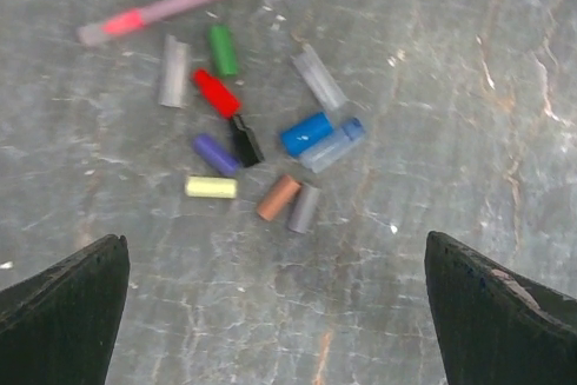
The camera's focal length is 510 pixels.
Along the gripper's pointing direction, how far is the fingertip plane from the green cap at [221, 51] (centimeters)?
17.8 centimeters
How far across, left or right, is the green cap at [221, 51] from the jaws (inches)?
1.3 inches to the left
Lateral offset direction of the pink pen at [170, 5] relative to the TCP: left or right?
Left
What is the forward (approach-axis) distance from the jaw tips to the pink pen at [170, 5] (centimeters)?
19.9 centimeters
